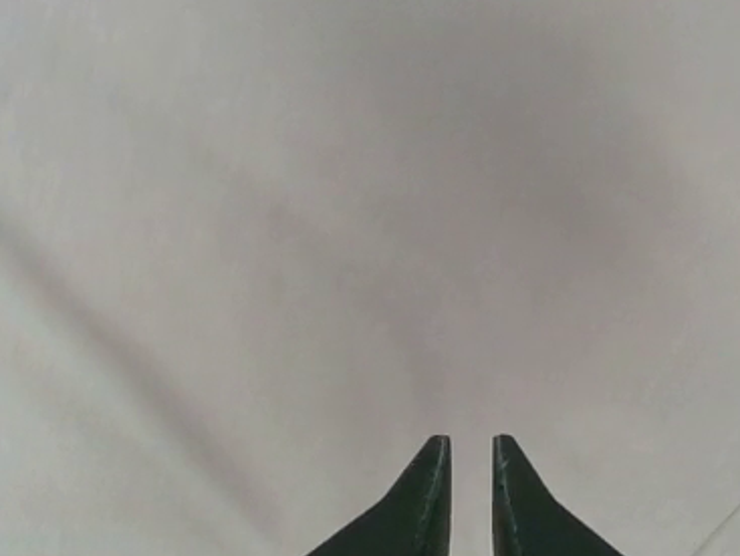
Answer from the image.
I need to know which of the spot at pixel x=132, y=387 and the spot at pixel x=307, y=13 is farther from the camera.
spot at pixel x=132, y=387
I need to know which of the spot at pixel x=109, y=428 and the spot at pixel x=386, y=67 is farther from the camera.
spot at pixel x=109, y=428
What's the depth to the spot at pixel x=51, y=299 in millimetres? Number only.
221
Is the spot at pixel x=55, y=146 more distant from the camera than 100 millimeters? Yes or no?
yes
How far is the spot at pixel x=624, y=200 from me, looking through this camera in millimetres? Number only.
195
Now find how far the spot at pixel x=132, y=387 is from the spot at pixel x=624, y=200. (in millimetres) Number only.
142
